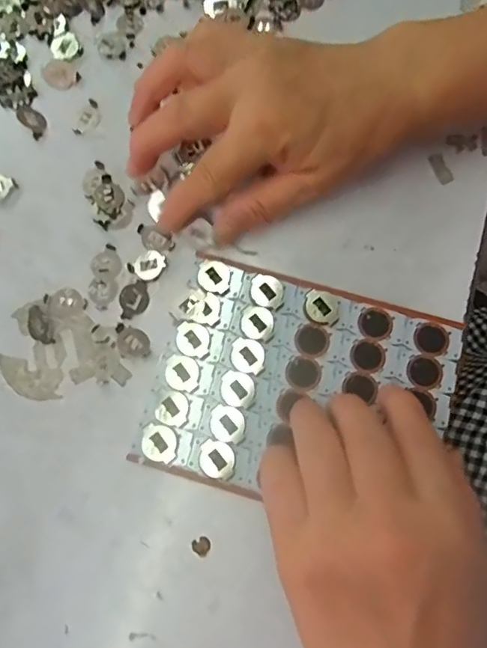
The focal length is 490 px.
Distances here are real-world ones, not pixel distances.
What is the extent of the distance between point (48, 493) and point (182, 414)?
7.7 cm

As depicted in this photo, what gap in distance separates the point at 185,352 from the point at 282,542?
106 millimetres

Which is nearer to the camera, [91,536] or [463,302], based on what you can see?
[91,536]

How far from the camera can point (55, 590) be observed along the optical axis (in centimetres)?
23.6

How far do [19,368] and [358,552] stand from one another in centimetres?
19.0

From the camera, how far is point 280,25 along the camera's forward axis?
0.32 meters

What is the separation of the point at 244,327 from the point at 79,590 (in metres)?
0.15

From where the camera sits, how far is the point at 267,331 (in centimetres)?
26.1

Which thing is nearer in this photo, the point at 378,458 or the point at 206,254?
the point at 378,458

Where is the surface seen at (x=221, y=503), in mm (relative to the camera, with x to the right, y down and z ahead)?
(-11, 89, 244)

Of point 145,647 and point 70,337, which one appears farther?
point 70,337

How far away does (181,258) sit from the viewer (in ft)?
0.90

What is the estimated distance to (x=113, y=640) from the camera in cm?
23.0

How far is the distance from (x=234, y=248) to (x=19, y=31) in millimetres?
197

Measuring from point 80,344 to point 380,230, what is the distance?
17.7 centimetres

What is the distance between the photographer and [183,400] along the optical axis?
253mm

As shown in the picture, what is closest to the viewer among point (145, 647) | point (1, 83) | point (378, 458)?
point (378, 458)

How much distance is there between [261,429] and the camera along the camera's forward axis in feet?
0.82

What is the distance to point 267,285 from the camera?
0.875ft

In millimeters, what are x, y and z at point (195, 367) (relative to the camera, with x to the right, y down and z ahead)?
(-25, 22, 257)

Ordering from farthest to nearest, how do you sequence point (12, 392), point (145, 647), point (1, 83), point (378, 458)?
point (1, 83)
point (12, 392)
point (145, 647)
point (378, 458)

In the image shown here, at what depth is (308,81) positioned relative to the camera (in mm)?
234

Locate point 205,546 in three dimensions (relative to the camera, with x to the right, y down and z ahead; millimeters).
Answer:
(-18, 108, 240)
